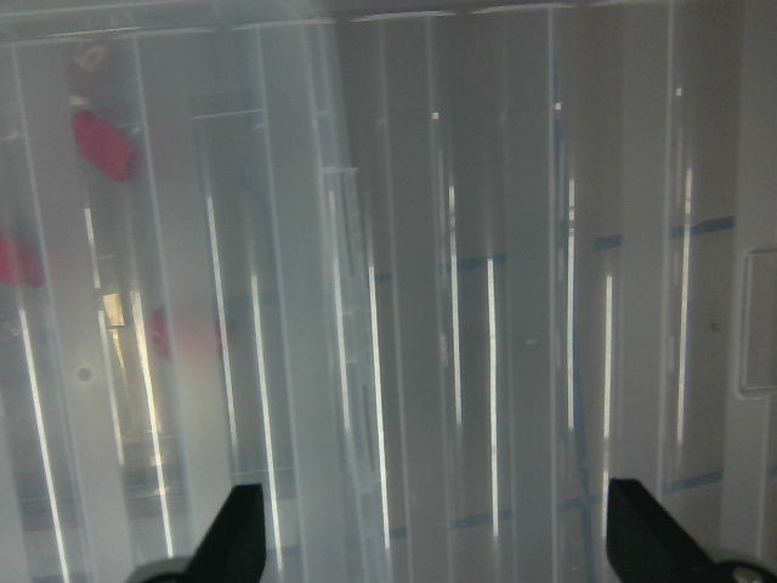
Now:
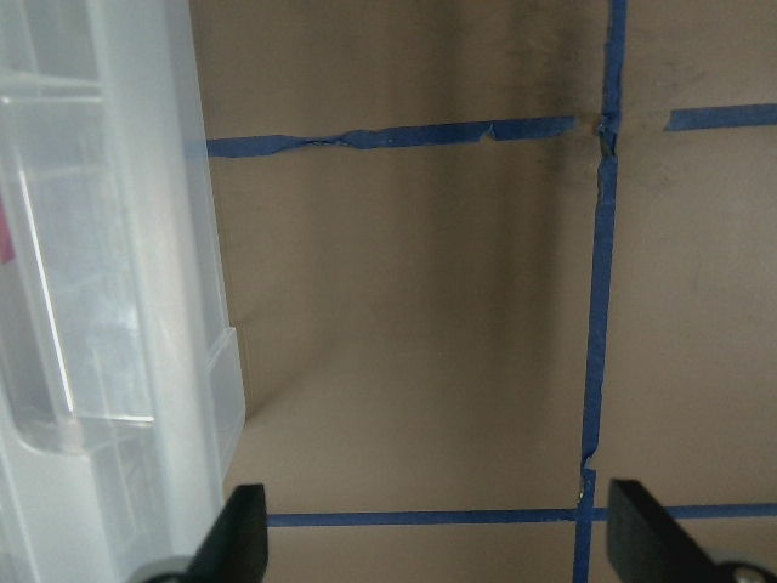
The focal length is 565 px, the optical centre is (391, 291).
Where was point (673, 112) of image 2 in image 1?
[593, 242]
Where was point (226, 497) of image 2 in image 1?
[335, 525]
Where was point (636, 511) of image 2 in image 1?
on the gripper
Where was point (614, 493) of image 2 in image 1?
on the gripper
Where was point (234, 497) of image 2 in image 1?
on the gripper
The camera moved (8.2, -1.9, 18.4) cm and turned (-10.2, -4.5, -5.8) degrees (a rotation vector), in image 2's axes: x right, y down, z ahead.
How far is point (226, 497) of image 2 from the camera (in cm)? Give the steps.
Same point in image 1: (335, 525)
Lens distortion: small
Without the rotation = (335, 525) rotated by (10.2, 4.5, 5.8) degrees = (364, 409)
Parallax in x = 364 - 226 = 138 px
Pixels from centre = 364 - 391 = -27 px
Depth = (focal length * move right - pixels from centre * move ahead) / parallax = (565 * 8.2 - (-27) * 18.4) / 138 = (4633 - (-496.8)) / 138 = 5129.8 / 138 = 37.2 cm
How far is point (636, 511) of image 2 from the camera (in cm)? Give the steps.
Same point in image 1: it moves with the camera, so can't triangulate
Depth ≈ 12.7 cm
